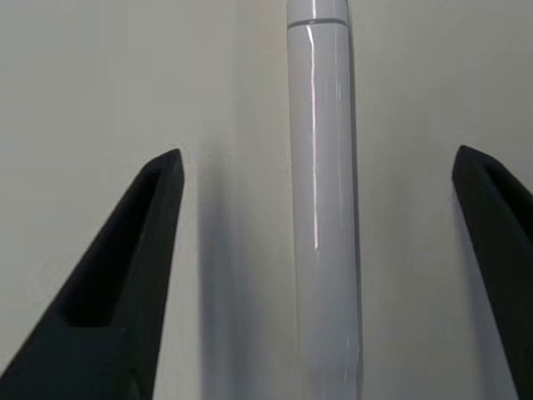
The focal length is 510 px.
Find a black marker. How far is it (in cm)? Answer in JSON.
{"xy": [322, 176], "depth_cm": 13.6}
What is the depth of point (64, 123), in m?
0.16
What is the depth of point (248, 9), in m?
0.15
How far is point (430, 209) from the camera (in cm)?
14.0
